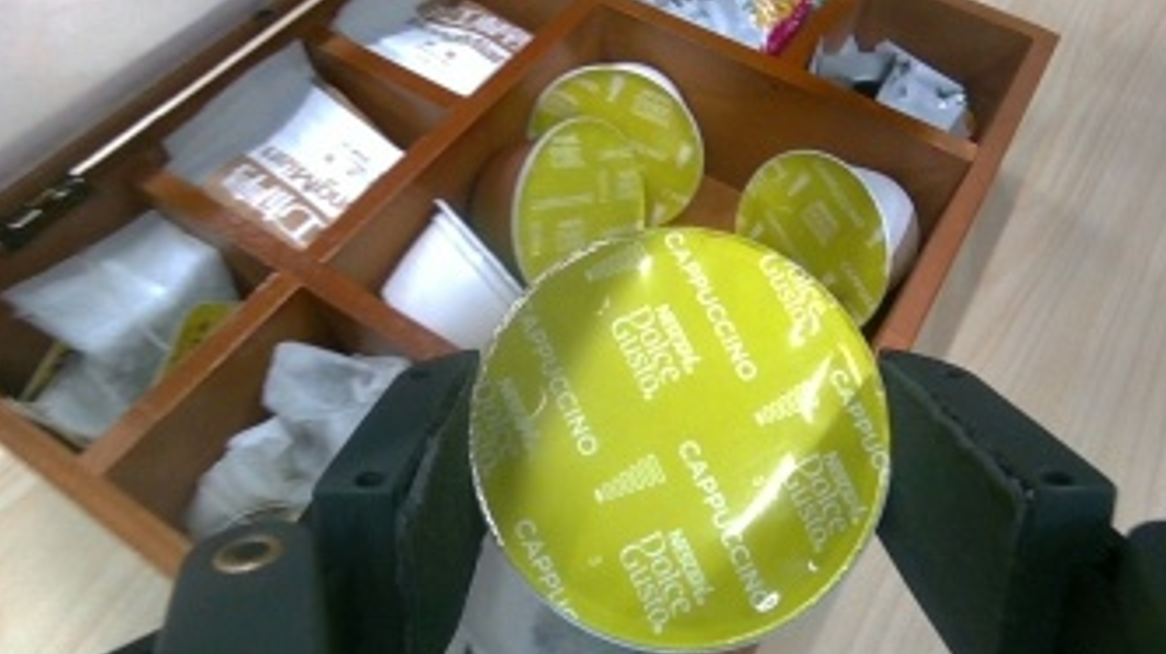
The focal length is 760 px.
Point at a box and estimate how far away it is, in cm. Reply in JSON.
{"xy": [768, 106], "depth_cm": 22.7}
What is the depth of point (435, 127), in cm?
20.3
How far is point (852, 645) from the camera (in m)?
0.192
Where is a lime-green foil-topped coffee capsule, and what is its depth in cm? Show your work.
Position in the image: (681, 417)
Opposite edges: (625, 238), (737, 646)
Apparent size = √((737 − 625)² + (646 − 238)²) = 423 px
Real size ≈ 4.8 cm
Distance = focal length × real size / apparent size = 760 × 4.8 / 423 = 8.6 cm
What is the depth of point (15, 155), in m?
0.167
